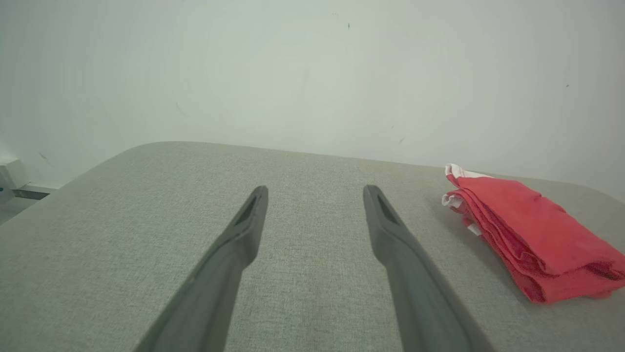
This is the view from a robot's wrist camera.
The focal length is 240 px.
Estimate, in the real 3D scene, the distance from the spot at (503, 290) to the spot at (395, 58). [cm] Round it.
My estimate is 52 cm.
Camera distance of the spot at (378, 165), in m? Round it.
0.46 m, roughly.
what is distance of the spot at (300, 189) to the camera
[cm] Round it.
35 cm from the camera.
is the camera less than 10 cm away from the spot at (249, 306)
no
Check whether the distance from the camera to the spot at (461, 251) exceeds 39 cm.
no
